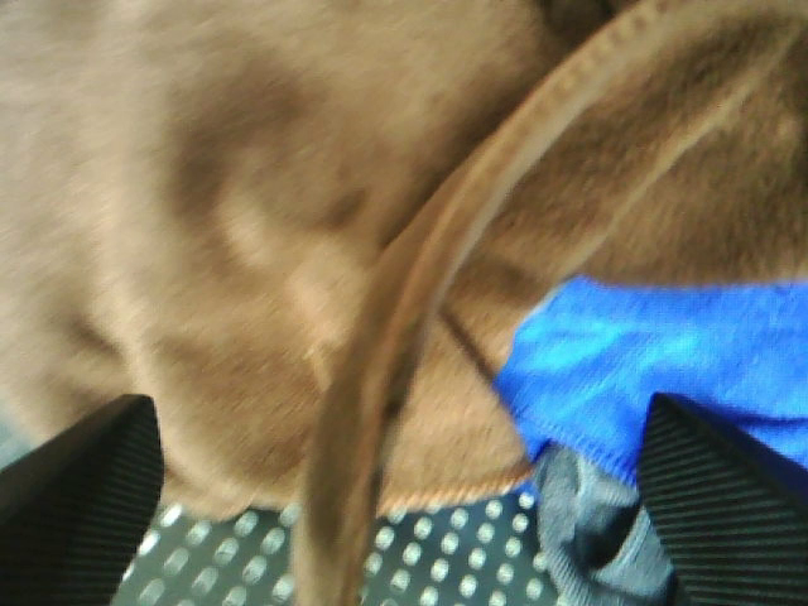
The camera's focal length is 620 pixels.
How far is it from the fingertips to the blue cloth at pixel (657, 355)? roughly 8.6 centimeters
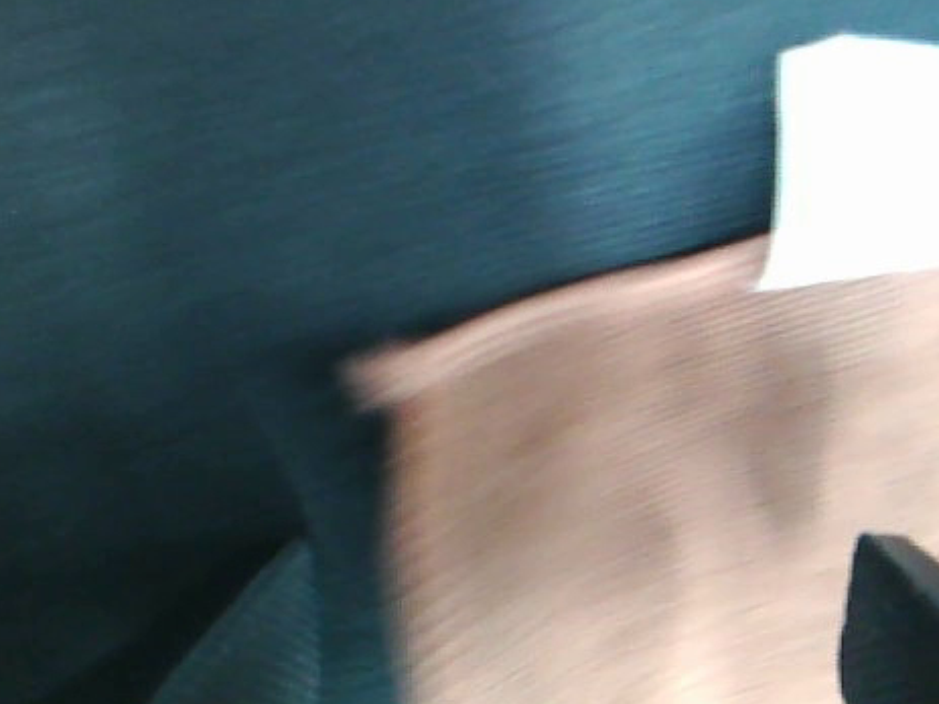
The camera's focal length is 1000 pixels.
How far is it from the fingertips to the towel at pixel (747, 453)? roughly 3.1 centimeters
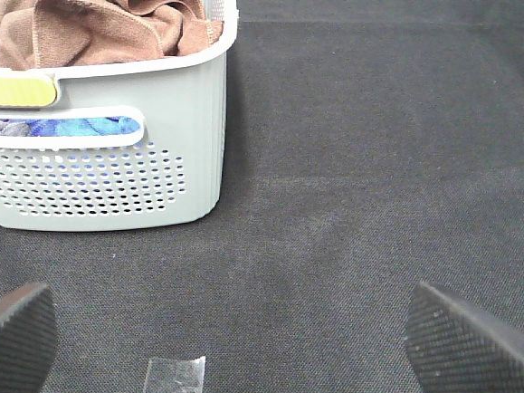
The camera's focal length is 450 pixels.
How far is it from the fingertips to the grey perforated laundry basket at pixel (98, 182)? roughly 28.1 centimeters
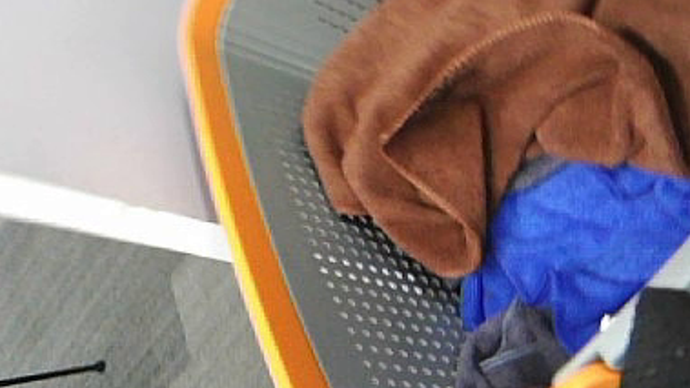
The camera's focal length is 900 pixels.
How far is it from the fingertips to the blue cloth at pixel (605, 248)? roughly 35.9 centimeters
